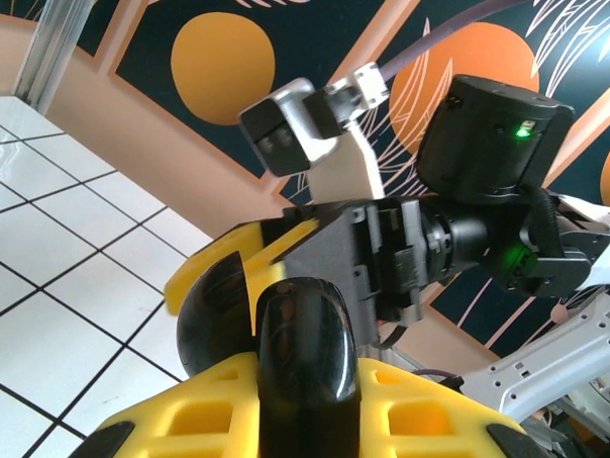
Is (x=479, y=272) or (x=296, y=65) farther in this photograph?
(x=479, y=272)

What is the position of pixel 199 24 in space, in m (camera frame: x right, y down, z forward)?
(-0.171, -0.330, 0.645)

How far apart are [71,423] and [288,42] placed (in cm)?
57.8

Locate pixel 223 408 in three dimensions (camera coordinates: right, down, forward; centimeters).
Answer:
(-1.4, 3.1, 6.9)

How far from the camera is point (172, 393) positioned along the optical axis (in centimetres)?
7.1

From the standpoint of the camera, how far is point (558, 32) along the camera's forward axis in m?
0.588

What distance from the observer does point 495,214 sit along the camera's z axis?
0.251 metres

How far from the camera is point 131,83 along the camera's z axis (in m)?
0.687

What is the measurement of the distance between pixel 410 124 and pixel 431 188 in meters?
0.455

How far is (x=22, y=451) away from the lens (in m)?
0.282

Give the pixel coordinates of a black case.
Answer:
[217, 316]

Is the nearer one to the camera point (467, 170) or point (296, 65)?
point (467, 170)

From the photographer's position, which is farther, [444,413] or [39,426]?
[39,426]

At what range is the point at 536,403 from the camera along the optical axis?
400 millimetres

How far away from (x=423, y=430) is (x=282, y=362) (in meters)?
0.028

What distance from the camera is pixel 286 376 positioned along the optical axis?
0.067m

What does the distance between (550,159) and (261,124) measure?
16.4 centimetres

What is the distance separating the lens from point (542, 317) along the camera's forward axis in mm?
725
